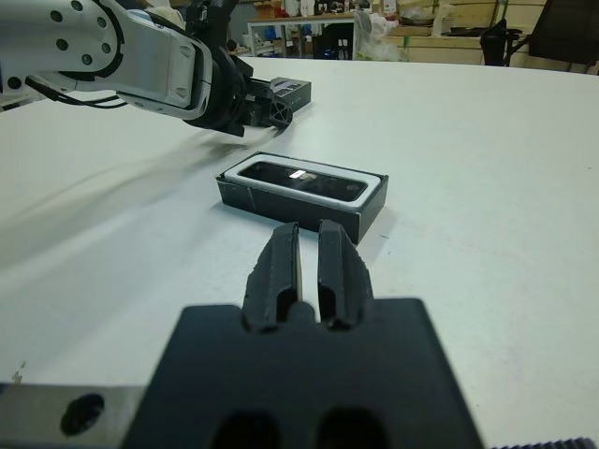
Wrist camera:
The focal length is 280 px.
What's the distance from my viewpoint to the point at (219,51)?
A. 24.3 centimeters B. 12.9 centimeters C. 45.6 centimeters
A
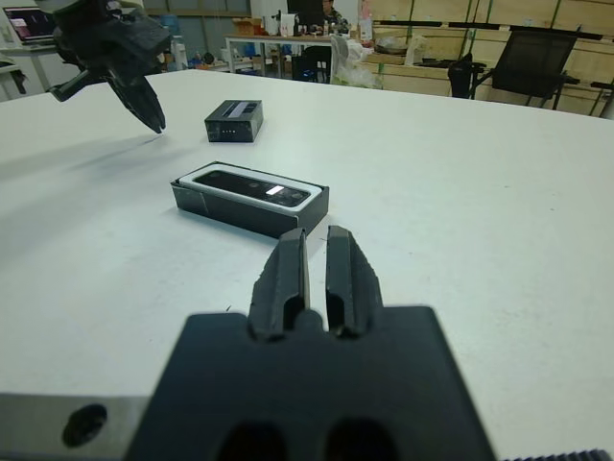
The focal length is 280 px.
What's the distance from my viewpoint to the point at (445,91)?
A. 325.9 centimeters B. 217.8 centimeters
B
